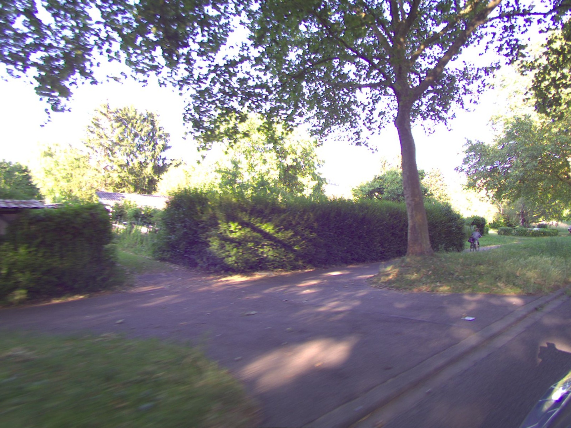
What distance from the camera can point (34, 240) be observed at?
8.52 metres

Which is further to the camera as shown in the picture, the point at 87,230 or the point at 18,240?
the point at 87,230

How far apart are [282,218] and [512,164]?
86.5 ft

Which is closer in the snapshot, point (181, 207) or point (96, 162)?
point (181, 207)

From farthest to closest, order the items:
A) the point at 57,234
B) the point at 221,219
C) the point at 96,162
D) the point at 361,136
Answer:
the point at 96,162
the point at 361,136
the point at 221,219
the point at 57,234

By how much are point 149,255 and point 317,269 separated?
287 inches

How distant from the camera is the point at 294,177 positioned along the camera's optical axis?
5459cm

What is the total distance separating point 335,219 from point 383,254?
390cm

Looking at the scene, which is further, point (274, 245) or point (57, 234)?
point (274, 245)

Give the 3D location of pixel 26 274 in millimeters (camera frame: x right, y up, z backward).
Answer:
(-6056, -1366, -8153)

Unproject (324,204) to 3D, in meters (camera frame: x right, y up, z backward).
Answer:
(1.61, 0.37, -14.80)

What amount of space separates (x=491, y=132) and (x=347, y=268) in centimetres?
3126

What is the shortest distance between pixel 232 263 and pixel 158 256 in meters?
4.59

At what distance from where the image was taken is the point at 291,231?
1278cm

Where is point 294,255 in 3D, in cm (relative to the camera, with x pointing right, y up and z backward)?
(34, -150, -1330)

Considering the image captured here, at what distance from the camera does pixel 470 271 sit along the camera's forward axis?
8.72m

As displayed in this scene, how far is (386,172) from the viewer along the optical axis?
35312mm

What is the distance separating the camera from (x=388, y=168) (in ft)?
117

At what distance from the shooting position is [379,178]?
115ft

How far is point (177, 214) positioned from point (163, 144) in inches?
2129

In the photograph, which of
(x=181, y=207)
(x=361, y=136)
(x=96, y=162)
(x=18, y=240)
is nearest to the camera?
(x=18, y=240)

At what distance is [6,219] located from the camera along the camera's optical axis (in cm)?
899

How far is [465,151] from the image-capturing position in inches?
1489
